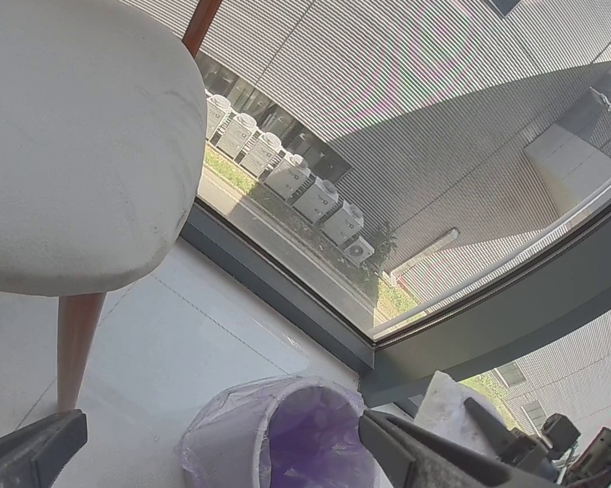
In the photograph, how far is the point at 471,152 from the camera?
55.7 centimetres

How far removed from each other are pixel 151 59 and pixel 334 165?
48.5 centimetres

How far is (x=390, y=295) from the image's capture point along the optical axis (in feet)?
2.55

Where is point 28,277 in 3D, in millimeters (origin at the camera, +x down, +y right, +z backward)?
(9, -86, -67)

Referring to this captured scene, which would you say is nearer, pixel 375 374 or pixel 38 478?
pixel 38 478

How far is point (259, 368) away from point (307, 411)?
0.796ft

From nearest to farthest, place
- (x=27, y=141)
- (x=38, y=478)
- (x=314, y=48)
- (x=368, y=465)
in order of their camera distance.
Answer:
(x=38, y=478) → (x=27, y=141) → (x=368, y=465) → (x=314, y=48)

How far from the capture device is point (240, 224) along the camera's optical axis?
732mm

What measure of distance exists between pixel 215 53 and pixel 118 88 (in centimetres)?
49.8

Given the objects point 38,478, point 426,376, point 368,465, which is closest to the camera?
point 38,478

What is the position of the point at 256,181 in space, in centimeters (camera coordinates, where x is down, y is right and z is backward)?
(-14.3, -10.5, -66.7)

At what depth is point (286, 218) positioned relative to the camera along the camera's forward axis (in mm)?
707

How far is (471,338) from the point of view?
634mm

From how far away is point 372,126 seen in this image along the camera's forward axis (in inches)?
22.48

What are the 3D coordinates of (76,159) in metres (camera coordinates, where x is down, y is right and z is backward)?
(-0.035, -0.083, -0.088)

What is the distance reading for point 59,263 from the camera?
7.4 centimetres

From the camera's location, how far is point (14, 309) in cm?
31.6

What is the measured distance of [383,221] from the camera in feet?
2.22

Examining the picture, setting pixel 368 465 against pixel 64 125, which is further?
pixel 368 465

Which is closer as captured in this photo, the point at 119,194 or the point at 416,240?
the point at 119,194

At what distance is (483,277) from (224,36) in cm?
75.9

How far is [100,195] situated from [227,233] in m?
0.62

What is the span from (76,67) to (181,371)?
50.8cm
